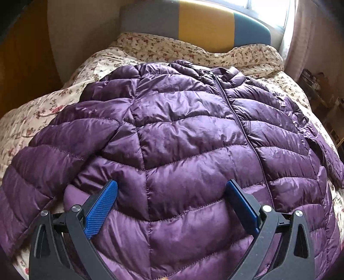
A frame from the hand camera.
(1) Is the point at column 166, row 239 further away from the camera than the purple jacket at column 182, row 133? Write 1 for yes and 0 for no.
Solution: 0
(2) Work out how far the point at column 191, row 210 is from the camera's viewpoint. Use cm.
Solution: around 9.9 centimeters
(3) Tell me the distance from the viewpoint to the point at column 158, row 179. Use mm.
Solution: around 114 millimeters
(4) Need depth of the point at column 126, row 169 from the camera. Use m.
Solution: around 0.117 meters
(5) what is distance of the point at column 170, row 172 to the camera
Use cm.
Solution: around 11.8 centimeters
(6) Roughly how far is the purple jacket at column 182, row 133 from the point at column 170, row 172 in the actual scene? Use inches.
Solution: around 1.9 inches
